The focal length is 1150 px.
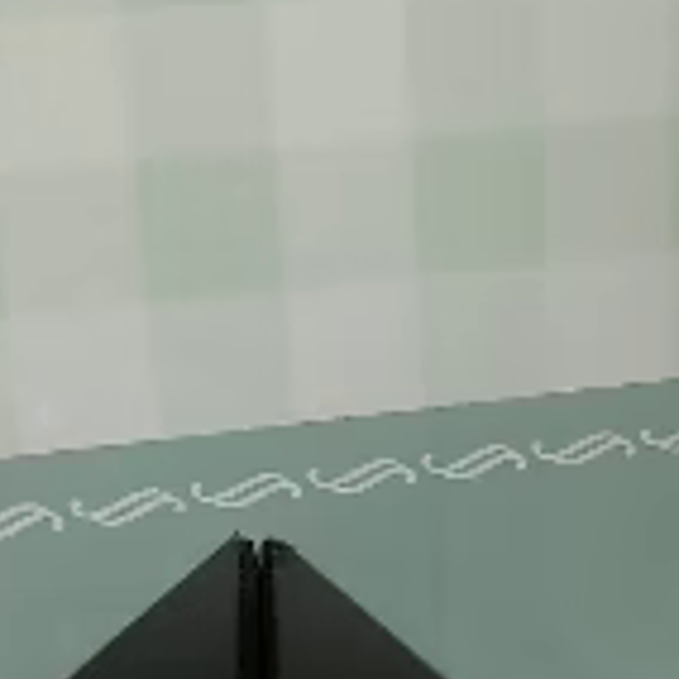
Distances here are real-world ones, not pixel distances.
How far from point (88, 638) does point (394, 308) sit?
13.0 cm

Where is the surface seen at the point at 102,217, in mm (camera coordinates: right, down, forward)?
(-64, -33, 312)

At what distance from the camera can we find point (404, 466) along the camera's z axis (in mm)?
341

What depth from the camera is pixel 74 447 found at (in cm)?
31.8

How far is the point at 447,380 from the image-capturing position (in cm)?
34.0

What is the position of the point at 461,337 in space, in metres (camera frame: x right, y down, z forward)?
(0.036, -0.001, 0.340)

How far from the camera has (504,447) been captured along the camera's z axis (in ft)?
1.139

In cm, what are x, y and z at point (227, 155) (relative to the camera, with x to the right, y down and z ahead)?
(-3.1, -5.0, 31.7)

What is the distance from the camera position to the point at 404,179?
1.080 ft

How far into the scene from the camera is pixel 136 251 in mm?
315

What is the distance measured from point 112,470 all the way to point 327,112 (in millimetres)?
117

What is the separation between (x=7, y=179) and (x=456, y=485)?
0.513ft

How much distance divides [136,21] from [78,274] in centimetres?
6.9

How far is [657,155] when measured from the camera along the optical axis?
0.345 m

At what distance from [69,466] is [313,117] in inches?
4.67

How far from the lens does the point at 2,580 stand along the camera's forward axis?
0.318 metres

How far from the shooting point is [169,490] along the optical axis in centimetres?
32.6

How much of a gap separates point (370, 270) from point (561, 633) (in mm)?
131
